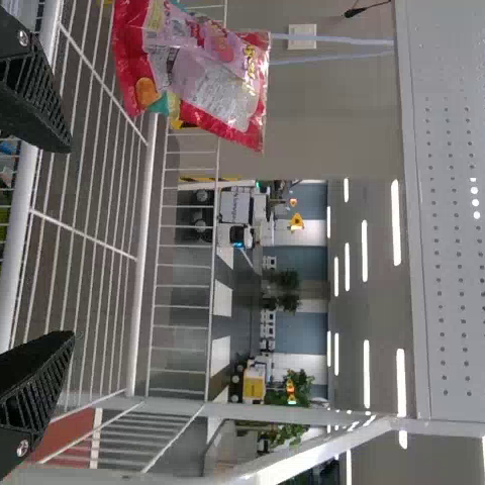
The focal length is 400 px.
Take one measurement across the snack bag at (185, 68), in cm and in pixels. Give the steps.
Physical size ≈ 20.4 cm
Opposite edges: (113, 48), (265, 90)
Size in pixels = √((265 − 113)² + (90 − 48)²) = 158 px
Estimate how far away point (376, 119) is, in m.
1.655
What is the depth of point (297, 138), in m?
1.842
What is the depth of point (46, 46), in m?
0.319
